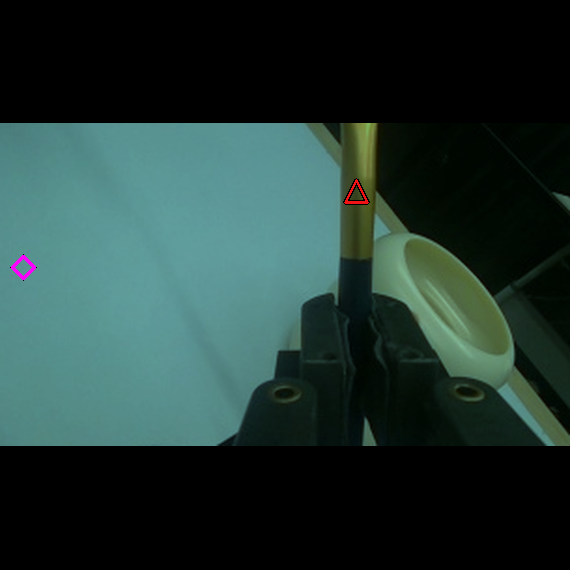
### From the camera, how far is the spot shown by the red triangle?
~3.4 in

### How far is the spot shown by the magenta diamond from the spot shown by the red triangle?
~7.1 in

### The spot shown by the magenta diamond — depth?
~7.9 in

